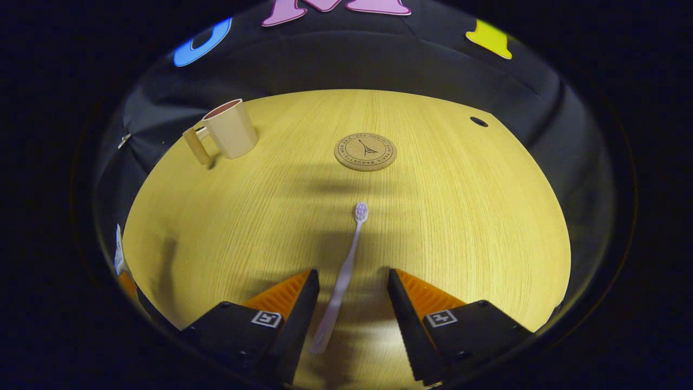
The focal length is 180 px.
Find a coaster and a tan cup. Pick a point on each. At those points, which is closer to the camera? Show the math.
Coaster: pixel (364, 150), depth ≈ 25.7 cm
Tan cup: pixel (224, 123), depth ≈ 20.1 cm
Compare the depths: 20.1 < 25.7
Closer to the camera: tan cup
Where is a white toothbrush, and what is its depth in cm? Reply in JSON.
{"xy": [326, 326], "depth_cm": 12.1}
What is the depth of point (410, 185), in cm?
21.9
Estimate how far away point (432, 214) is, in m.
0.193
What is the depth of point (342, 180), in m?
0.227
